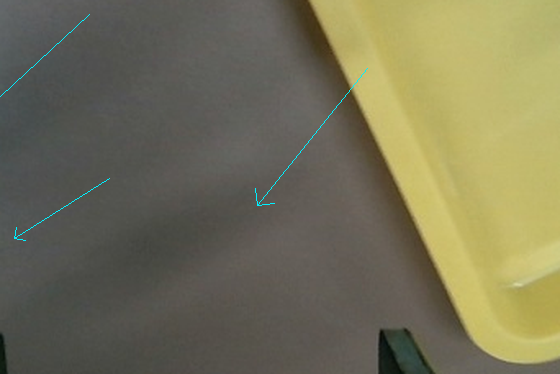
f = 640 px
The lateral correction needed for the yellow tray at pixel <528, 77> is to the right.
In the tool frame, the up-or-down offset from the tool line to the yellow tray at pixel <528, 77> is 0.061 metres up.
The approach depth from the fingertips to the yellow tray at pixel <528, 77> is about 0.125 metres.
